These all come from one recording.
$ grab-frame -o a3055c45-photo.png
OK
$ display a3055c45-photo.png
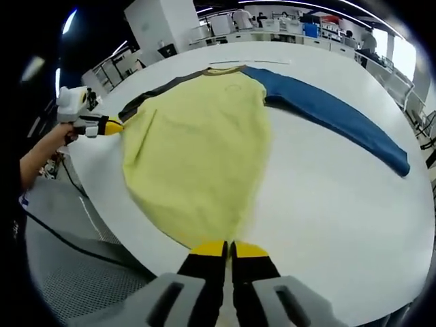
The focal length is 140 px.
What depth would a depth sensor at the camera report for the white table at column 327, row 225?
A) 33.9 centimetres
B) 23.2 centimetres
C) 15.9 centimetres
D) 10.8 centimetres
D
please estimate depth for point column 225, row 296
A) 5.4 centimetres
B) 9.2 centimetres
B
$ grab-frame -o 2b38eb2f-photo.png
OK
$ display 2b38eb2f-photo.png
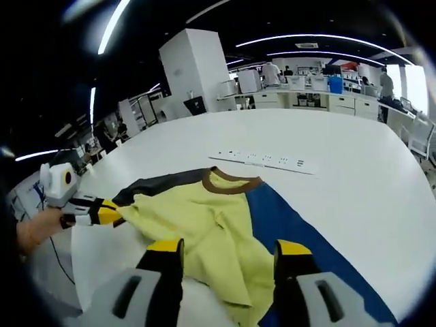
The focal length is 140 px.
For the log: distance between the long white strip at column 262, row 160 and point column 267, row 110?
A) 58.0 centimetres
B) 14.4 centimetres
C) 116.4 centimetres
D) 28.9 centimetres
A
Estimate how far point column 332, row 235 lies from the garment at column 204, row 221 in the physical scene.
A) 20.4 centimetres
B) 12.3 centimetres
A
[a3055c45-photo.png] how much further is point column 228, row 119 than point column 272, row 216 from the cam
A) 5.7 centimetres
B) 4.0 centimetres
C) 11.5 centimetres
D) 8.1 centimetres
D
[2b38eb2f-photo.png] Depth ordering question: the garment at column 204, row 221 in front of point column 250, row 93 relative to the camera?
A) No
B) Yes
B
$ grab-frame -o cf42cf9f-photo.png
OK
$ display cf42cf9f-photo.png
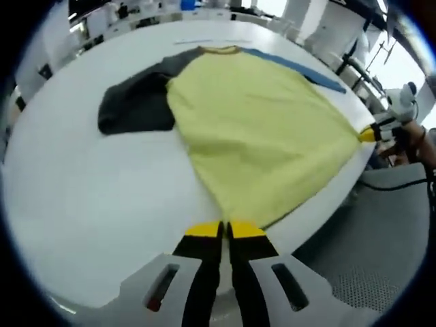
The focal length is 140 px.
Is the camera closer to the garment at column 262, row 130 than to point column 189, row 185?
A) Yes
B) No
B
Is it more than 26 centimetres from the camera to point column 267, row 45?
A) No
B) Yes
B
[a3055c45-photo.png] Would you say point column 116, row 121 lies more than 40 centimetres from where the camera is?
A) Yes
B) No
B
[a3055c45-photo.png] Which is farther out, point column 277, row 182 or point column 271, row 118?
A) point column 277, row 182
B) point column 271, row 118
B
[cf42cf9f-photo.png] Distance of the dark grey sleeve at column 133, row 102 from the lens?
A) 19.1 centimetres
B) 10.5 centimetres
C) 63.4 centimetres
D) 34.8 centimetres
A
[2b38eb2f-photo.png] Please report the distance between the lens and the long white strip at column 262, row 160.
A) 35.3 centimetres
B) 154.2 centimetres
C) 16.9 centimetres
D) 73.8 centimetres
A
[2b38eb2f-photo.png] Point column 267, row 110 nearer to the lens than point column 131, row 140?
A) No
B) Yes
B
